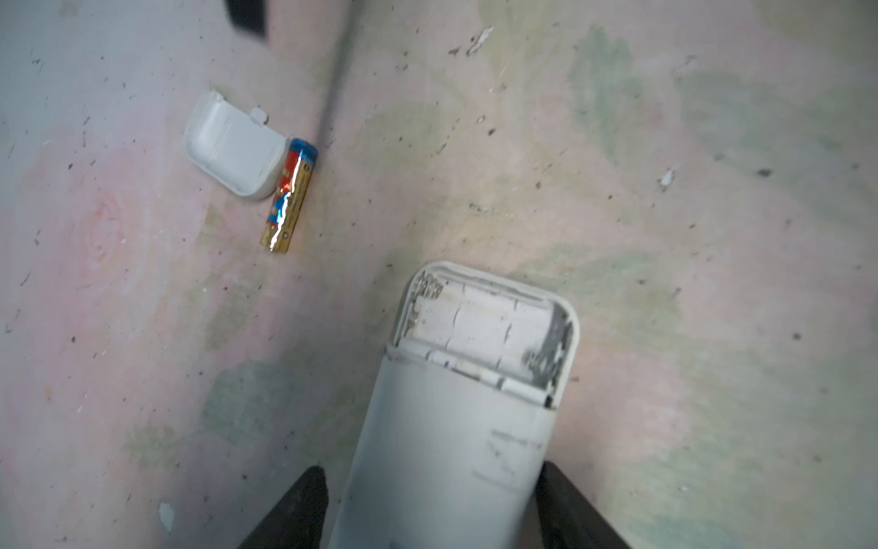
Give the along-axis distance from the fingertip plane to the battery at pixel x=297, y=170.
2.8 in.
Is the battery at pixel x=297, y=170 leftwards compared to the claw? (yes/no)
Yes.
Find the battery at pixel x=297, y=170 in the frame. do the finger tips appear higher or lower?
Lower.
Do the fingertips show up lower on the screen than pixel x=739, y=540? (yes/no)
No.
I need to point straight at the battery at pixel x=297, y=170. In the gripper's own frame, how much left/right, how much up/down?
Left 2.0 in, up 3.0 in.
